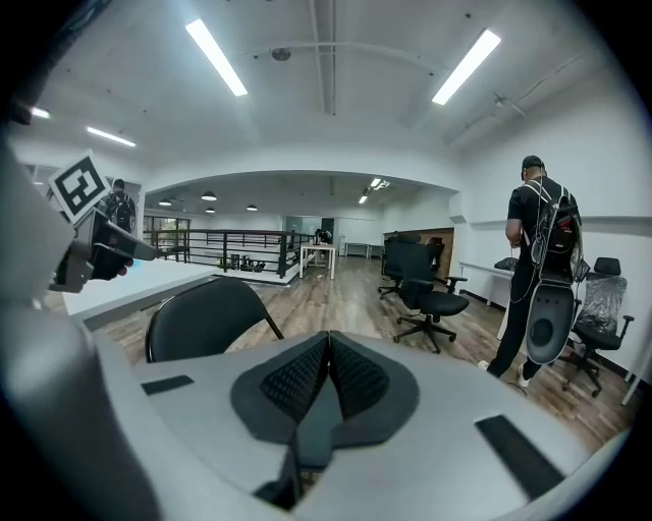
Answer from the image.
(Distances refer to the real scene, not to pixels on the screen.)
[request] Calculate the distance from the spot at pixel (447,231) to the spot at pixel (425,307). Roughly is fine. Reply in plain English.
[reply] I get 3.1 m.
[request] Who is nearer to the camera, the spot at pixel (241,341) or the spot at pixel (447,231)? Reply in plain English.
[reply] the spot at pixel (241,341)
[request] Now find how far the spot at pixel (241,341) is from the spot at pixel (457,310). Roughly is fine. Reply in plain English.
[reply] Best guess: 1.9 m.
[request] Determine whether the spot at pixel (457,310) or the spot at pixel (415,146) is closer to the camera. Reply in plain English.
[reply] That's the spot at pixel (457,310).
